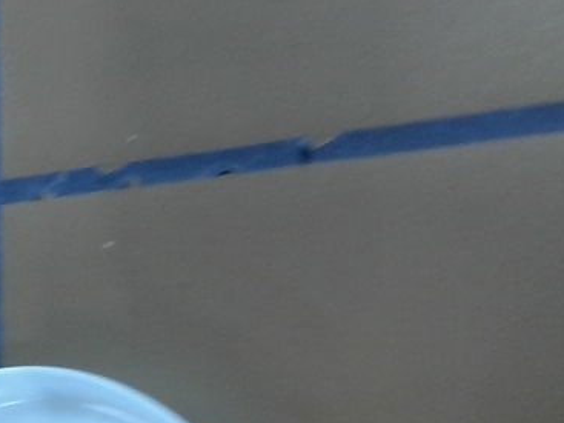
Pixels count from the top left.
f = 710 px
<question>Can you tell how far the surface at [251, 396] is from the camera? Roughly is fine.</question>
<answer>about 23 cm</answer>
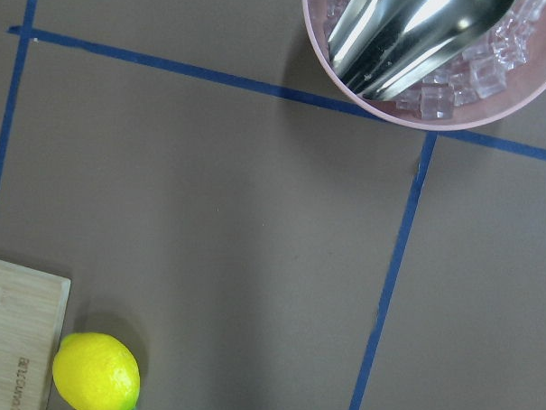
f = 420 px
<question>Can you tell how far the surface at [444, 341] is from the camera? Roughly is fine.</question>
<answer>about 41 cm</answer>
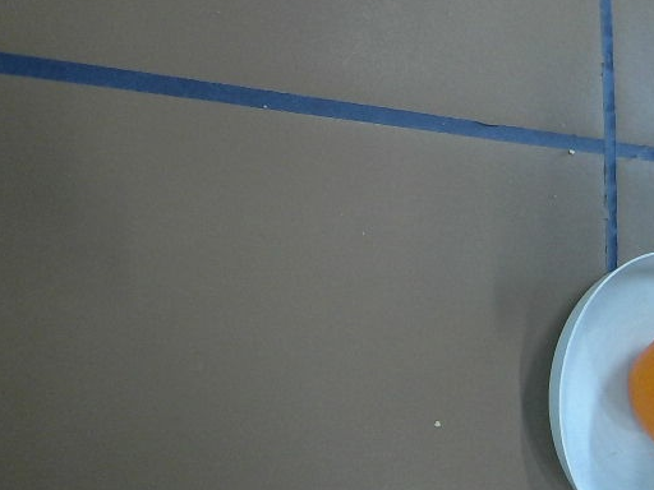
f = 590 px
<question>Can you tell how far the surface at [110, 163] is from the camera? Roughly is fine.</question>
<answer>about 28 cm</answer>
